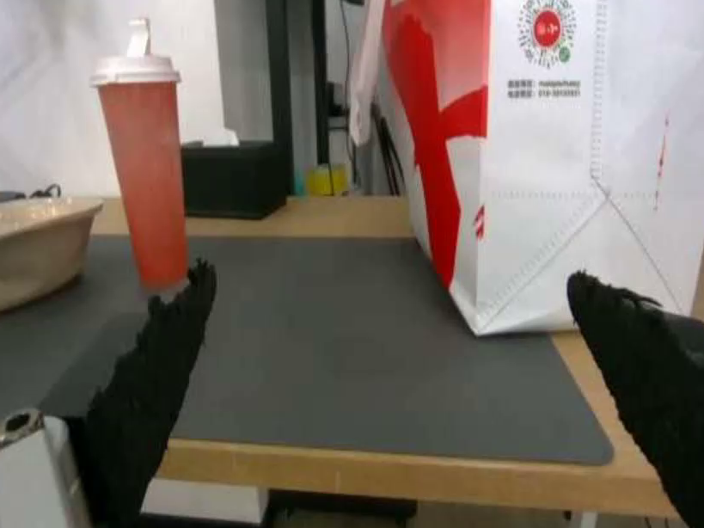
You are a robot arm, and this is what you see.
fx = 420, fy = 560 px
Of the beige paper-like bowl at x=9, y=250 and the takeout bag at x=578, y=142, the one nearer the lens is the takeout bag.
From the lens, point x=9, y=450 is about 62 millimetres away.
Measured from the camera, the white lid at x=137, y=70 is 440 millimetres away.
